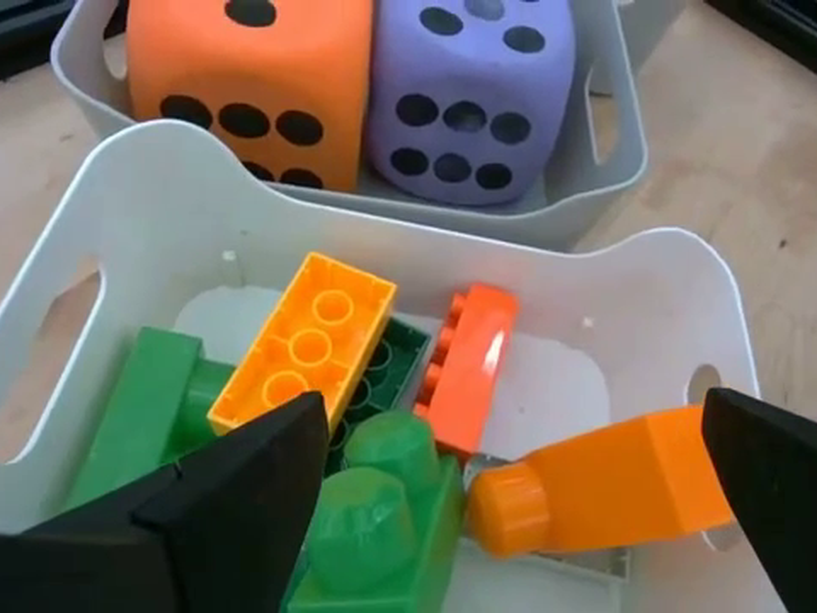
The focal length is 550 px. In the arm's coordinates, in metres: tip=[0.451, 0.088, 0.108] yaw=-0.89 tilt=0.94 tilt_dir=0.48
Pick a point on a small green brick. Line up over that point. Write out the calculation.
Small green brick: pixel (395, 358)
Spot straight below the gripper: (442, 489)
Offset right in the image ≈ -0.014 m
Offset up in the image ≈ 0.050 m
Image right, in the arm's axes = (cos(yaw), sin(yaw)) = (cos(-0.89), sin(-0.89)) = (0.629, -0.777)
Image up, in the arm's axes = (-sin(yaw), cos(yaw)) = (0.777, 0.629)
Move = offset right * image right + offset up * image up = -0.014 * (0.629, -0.777) + 0.050 * (0.777, 0.629) = (0.030, 0.042) m
New position = tip + move = (0.451, 0.088) + (0.030, 0.042) = (0.481, 0.130) m
Length of the move = sqrt(0.030^2 + 0.042^2) = 0.052 m
Lined up before the move (within 0.02 m)? 0.052 >= 0.02, so no
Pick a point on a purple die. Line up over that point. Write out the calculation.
Purple die: pixel (475, 57)
Spot straight below the gripper: (442, 489)
Offset right in the image ≈ 0.000 m
Offset up in the image ≈ 0.146 m
Image right, in the arm's axes = (cos(yaw), sin(yaw)) = (cos(-0.89), sin(-0.89)) = (0.629, -0.777)
Image up, in the arm's axes = (-sin(yaw), cos(yaw)) = (0.777, 0.629)
Move = offset right * image right + offset up * image up = 0.000 * (0.629, -0.777) + 0.146 * (0.777, 0.629) = (0.113, 0.092) m
New position = tip + move = (0.451, 0.088) + (0.113, 0.092) = (0.564, 0.180) m
Length of the move = sqrt(0.113^2 + 0.092^2) = 0.146 m
Lined up before the move (within 0.02 m)? 0.146 >= 0.02, so no
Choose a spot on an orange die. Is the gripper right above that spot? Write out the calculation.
Orange die: pixel (247, 67)
Spot straight below the gripper: (442, 489)
Offset right in the image ≈ -0.075 m
Offset up in the image ≈ 0.120 m
Image right, in the arm's axes = (cos(yaw), sin(yaw)) = (cos(-0.89), sin(-0.89)) = (0.629, -0.777)
Image up, in the arm's axes = (-sin(yaw), cos(yaw)) = (0.777, 0.629)
Move = offset right * image right + offset up * image up = -0.075 * (0.629, -0.777) + 0.120 * (0.777, 0.629) = (0.046, 0.134) m
New position = tip + move = (0.451, 0.088) + (0.046, 0.134) = (0.497, 0.222) m
Length of the move = sqrt(0.046^2 + 0.134^2) = 0.142 m
Lined up (within 0.02 m)? 0.142 >= 0.02, so no
